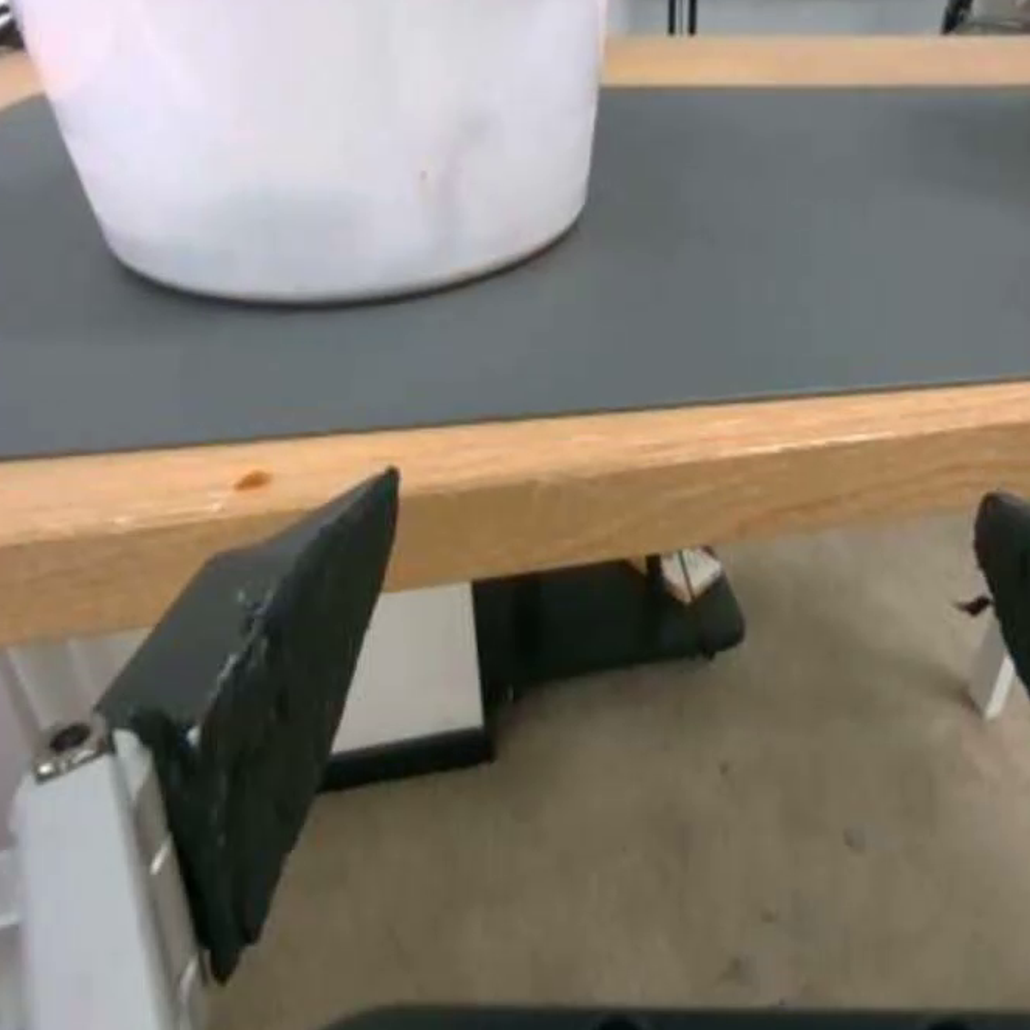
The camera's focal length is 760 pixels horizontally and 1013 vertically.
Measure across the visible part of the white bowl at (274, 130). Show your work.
True size ~ 18.2 cm
Opposite edges: (59, 130), (593, 130)
Apparent size = 593 - 59 = 534 px
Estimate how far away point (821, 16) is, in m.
2.930
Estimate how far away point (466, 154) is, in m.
0.249
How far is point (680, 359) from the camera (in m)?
0.242
